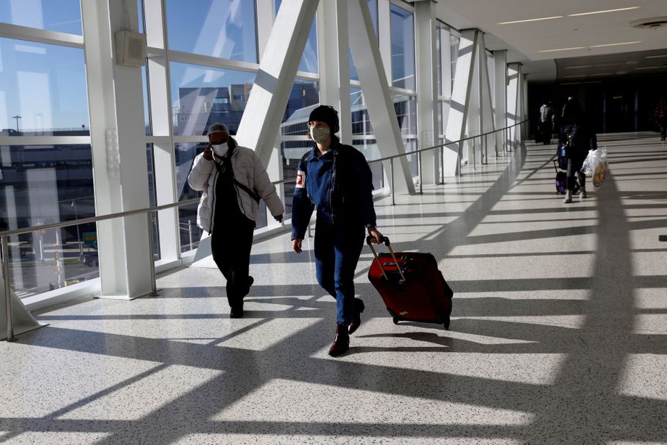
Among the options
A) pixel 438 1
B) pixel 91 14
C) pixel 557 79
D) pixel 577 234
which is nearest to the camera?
pixel 91 14

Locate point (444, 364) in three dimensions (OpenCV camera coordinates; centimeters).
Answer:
(68, 87, 411)

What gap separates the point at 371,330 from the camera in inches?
192

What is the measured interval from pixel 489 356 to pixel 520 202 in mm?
8210

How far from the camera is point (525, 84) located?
1591 inches

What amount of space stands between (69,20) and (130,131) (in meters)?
1.72

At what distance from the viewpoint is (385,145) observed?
13.7m

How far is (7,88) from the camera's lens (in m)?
6.24

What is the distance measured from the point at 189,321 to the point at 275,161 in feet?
18.3

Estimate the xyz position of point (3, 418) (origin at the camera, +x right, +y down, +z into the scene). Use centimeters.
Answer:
(-177, 105, 356)

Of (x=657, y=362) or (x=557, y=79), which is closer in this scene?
(x=657, y=362)

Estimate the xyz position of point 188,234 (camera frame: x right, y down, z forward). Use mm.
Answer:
(-1958, 166, 8962)

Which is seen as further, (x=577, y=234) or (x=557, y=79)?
(x=557, y=79)

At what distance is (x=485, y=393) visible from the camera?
141 inches

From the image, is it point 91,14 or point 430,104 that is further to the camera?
point 430,104

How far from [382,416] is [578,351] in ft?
5.09

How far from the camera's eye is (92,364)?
4.41 metres

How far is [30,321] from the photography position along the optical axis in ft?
17.6

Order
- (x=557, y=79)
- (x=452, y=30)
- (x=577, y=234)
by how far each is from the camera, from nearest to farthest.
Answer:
(x=577, y=234), (x=452, y=30), (x=557, y=79)

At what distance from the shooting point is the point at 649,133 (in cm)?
4180

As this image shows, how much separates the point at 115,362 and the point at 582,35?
700 inches

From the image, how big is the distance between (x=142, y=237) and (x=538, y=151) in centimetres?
2510

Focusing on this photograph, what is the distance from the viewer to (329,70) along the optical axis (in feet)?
38.3
